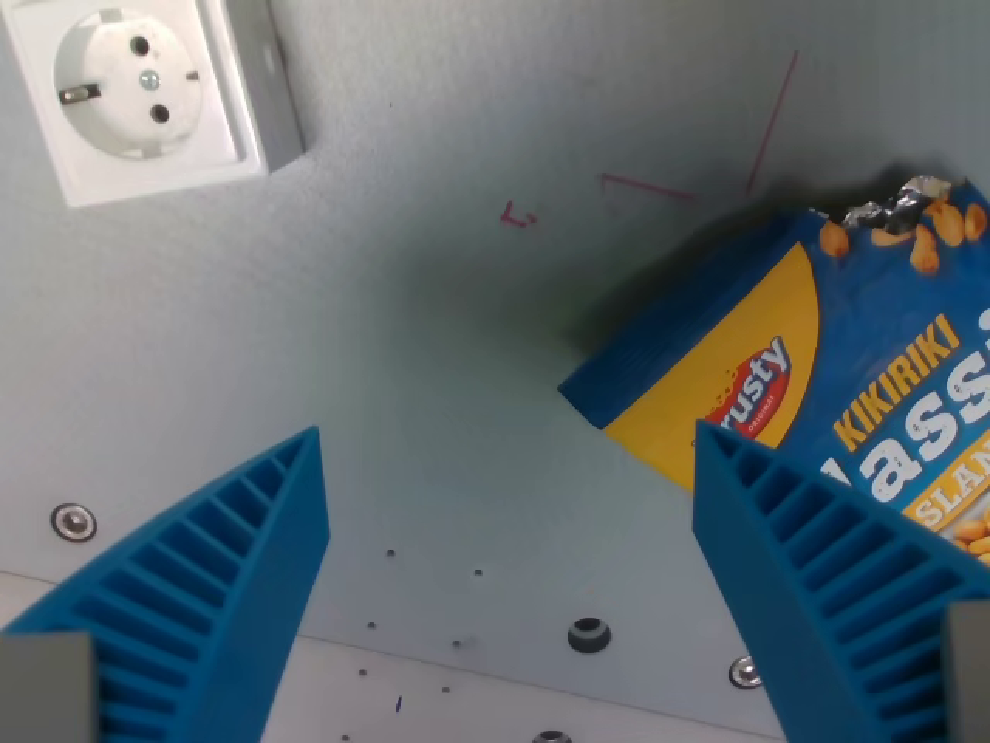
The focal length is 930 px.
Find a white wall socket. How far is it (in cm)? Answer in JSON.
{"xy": [160, 96], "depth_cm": 23.5}
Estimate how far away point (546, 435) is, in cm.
30.9
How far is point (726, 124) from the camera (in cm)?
26.6
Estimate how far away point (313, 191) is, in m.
0.273
